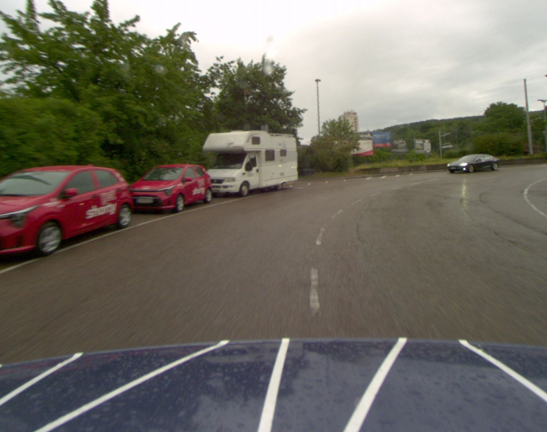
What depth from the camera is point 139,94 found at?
14.8m

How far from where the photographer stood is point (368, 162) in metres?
42.9

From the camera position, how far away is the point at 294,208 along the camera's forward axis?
13.4 m

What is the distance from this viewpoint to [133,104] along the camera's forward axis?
13.6 meters

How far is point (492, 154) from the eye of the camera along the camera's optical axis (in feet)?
119

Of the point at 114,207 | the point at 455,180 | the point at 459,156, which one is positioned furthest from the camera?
the point at 459,156

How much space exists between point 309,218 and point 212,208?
354 cm

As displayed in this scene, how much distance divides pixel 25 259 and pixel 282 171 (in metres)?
13.0

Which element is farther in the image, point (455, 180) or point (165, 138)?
point (455, 180)

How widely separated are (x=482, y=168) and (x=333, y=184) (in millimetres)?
12796

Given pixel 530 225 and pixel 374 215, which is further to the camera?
pixel 374 215

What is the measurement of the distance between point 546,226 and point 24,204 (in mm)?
12033

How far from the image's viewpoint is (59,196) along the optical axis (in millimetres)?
6206

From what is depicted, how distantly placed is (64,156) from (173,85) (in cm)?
776

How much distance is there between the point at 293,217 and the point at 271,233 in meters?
2.31

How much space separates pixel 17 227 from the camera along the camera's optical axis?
5.42 metres

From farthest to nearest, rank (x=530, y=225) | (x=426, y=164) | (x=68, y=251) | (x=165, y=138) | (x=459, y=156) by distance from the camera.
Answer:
1. (x=459, y=156)
2. (x=426, y=164)
3. (x=165, y=138)
4. (x=530, y=225)
5. (x=68, y=251)

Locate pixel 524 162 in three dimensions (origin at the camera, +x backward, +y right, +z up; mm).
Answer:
(-34596, 26186, 5573)

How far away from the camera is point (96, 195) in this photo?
286 inches

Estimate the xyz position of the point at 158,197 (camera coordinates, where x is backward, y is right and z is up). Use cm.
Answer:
(-1020, -331, 57)

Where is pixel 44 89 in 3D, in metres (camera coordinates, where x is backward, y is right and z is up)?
(-14.80, -9.97, 5.52)

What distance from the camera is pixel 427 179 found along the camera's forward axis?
26.8 meters

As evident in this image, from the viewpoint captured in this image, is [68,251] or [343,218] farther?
[343,218]
